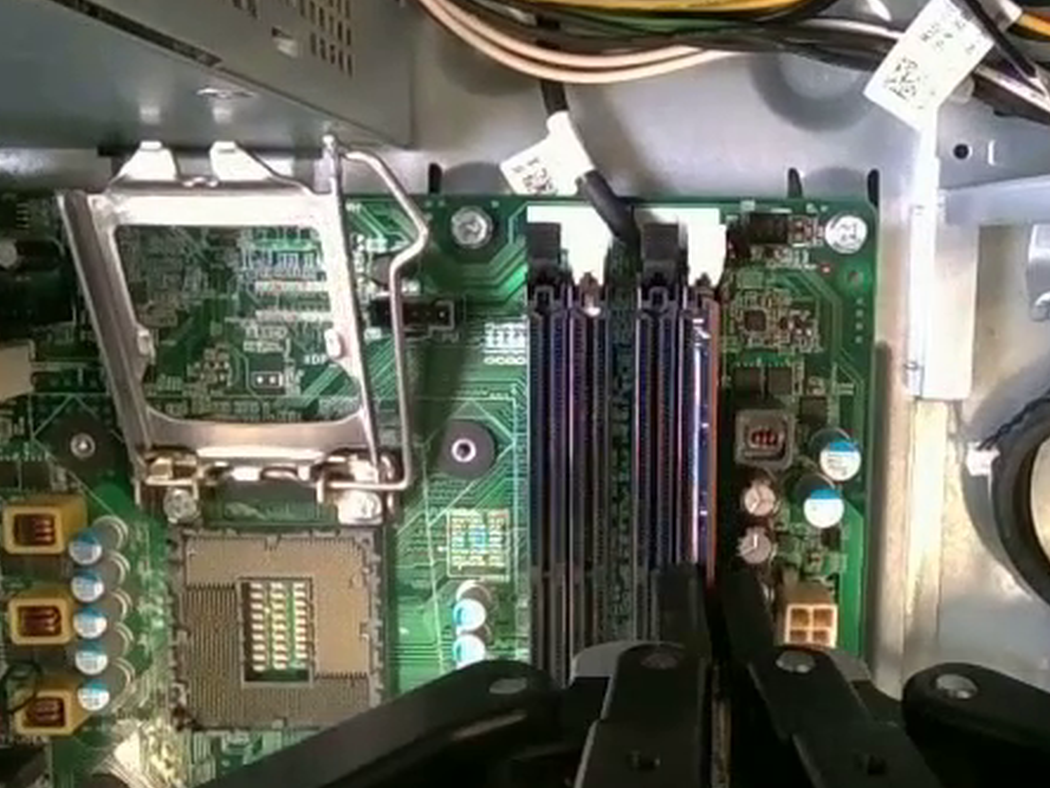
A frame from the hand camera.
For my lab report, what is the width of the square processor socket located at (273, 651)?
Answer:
My estimate is 3.8 cm.
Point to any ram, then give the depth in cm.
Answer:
(701, 448), 16.8 cm
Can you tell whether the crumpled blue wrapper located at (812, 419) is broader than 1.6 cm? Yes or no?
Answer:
I can't find the crumpled blue wrapper in this picture.
